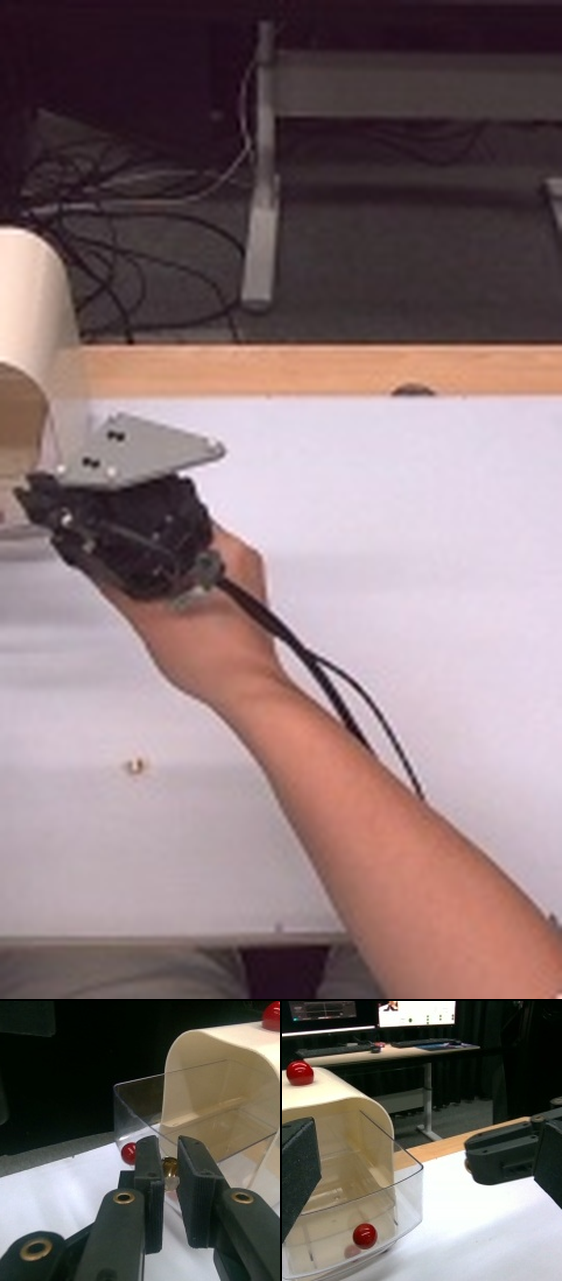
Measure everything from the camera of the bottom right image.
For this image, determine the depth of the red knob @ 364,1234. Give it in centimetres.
about 17.3 centimetres
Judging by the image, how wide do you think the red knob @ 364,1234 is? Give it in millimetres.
about 16 millimetres
